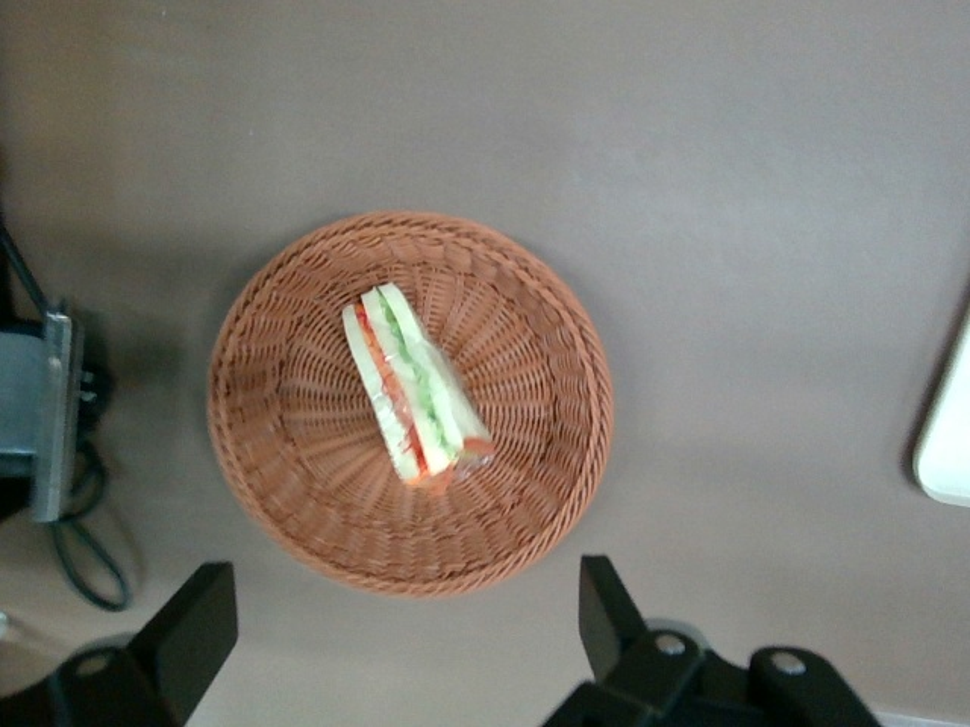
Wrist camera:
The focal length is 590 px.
Query: How far from the camera would you say the reddish-brown round wicker basket located at (x=288, y=500) is? Answer in metres. No need to be exact. Digits only.
Result: 0.47
Query: I'd like to know the width of the reddish-brown round wicker basket located at (x=288, y=500). Answer in metres. No need to be exact. Digits only.
Result: 0.29
Query: Give me the range from the camera to the wrapped triangular sandwich located at (x=411, y=383). Answer in metres. No need to be exact. Digits only.
Result: 0.38
